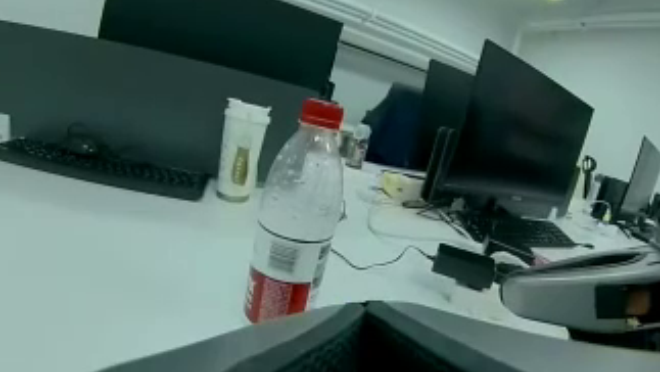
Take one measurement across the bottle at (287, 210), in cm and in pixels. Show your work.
Physical span: about 6.1 cm
Edges: (259, 204), (337, 223)
Span in the image = sqrt((337 - 259)^2 + (223 - 204)^2) = 80 px
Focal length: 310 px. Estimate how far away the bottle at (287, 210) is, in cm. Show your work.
Depth = focal length * physical span / span in the image = 310 * 6.1 / 80 = 23.6 cm
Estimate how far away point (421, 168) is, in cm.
105.0
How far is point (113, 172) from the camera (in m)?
0.481
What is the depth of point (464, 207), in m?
0.933
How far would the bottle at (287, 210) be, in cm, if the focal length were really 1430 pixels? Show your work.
Depth = focal length * physical span / span in the image = 1430 * 6.1 / 80 = 109.0 cm
